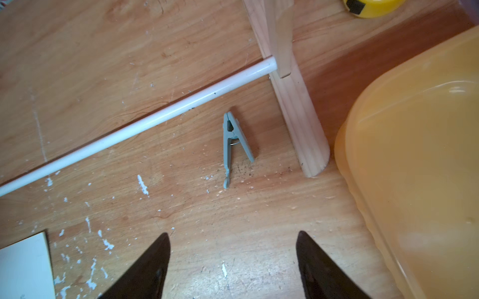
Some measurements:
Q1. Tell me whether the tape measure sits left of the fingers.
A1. no

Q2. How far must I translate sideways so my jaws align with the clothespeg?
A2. 4 mm to the left

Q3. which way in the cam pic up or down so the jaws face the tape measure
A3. up

